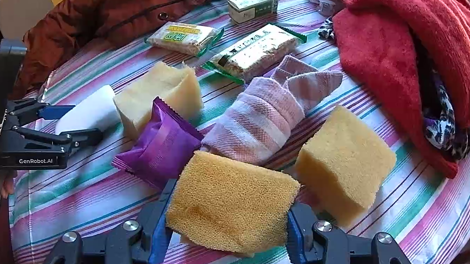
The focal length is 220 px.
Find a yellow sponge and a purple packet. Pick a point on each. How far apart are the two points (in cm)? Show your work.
Yellow sponge: at (233, 210), depth ≈ 8.6 cm
Purple packet: at (161, 147), depth ≈ 15.1 cm
Gap in the image plane ≈ 5.4 cm
Depth gap = 15.1 − 8.6 = 6.5 cm
Straight-line distance = √(gap in the image plane² + depth gap²) = √(5.4² + 6.5²) = 8.5 cm
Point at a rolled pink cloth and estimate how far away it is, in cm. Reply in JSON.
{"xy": [261, 113], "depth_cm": 14.0}
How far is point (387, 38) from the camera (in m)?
0.161
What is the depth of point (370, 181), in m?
0.109
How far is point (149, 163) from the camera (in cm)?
14.7
